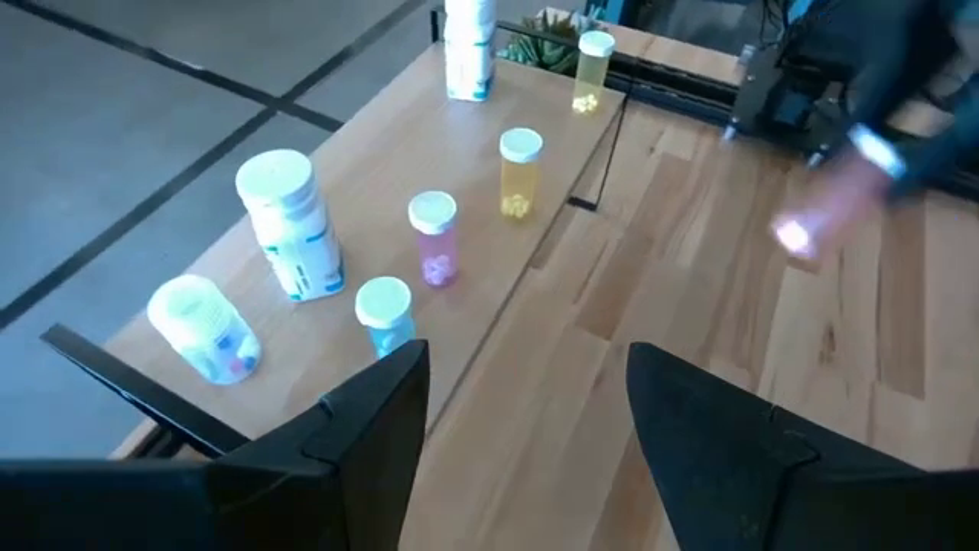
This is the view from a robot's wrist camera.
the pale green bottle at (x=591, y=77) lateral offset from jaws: right: 6.8 centimeters
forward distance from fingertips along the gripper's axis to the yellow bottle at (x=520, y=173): 22.7 centimeters
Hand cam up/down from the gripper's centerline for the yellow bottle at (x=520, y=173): up
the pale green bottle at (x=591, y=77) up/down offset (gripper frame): up: 7.3 centimeters
